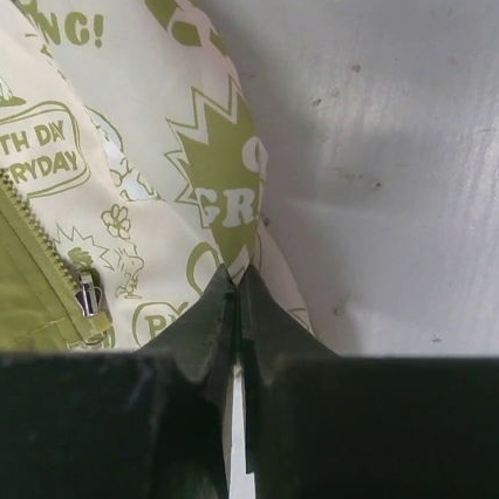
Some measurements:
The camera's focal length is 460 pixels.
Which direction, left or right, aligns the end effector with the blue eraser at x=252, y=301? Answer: can't see any blue eraser
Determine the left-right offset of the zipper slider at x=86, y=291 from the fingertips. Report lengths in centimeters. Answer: left: 6.5 cm
